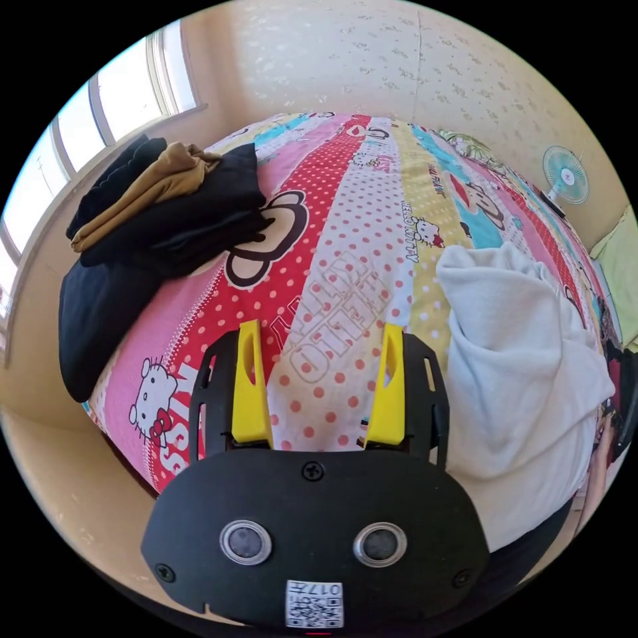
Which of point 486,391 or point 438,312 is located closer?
point 486,391

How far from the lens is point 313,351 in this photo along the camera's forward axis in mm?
143

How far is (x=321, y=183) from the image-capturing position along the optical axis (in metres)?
0.256

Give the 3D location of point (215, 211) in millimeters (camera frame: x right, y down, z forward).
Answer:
(-126, -135, 175)

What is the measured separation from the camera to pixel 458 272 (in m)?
0.102

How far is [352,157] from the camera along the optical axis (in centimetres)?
30.0

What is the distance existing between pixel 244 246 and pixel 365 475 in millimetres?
241

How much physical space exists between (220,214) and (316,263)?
0.449 ft

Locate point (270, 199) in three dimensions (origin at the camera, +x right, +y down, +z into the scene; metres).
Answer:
(-0.083, -0.201, 0.252)

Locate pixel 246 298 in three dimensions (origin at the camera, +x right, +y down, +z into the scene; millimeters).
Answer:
(-72, -27, 169)

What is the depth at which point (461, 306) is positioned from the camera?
0.106 m

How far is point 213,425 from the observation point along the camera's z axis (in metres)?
0.063

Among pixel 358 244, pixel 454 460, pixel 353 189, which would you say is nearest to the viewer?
pixel 454 460

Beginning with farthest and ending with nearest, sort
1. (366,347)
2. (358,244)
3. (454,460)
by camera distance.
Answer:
1. (358,244)
2. (366,347)
3. (454,460)

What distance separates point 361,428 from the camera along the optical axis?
0.117 meters

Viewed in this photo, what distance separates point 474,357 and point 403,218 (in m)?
0.195

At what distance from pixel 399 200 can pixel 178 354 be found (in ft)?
1.105

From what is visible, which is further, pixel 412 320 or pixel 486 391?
pixel 412 320

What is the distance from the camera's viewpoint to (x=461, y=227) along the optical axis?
21.8 centimetres

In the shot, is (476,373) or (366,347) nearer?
(476,373)

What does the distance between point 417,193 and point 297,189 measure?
0.644 feet

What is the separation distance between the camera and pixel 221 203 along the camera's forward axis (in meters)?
0.172

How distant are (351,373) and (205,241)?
0.226m
